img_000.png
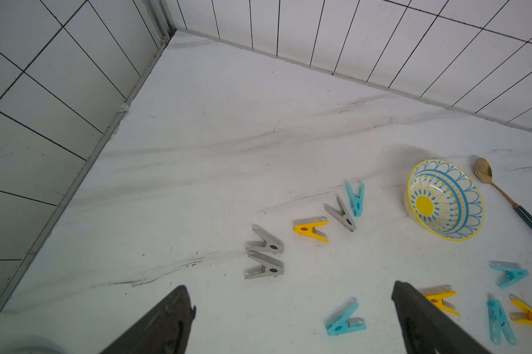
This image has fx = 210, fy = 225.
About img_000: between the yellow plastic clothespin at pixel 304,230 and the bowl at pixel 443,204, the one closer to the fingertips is the yellow plastic clothespin.
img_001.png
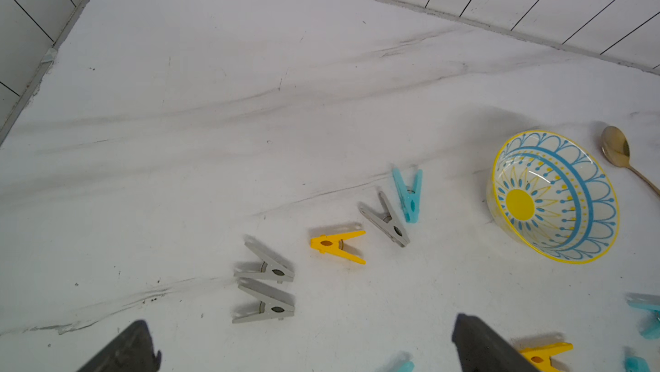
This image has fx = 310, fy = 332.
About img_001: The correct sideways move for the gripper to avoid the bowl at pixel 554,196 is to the left.
